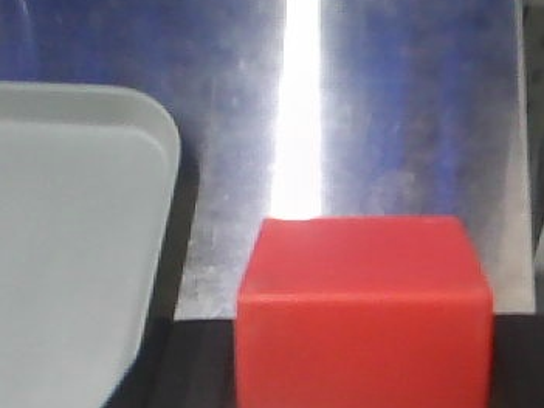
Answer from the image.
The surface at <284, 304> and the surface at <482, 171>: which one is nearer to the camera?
surface at <284, 304>

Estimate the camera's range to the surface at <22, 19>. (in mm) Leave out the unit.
348

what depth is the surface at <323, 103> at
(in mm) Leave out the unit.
312

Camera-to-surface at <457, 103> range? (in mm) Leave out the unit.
305

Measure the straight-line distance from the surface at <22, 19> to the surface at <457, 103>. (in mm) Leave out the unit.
192

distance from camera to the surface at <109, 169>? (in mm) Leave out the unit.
302

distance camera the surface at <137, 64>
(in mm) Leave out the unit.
330

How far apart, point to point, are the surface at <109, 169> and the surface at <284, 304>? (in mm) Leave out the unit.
214

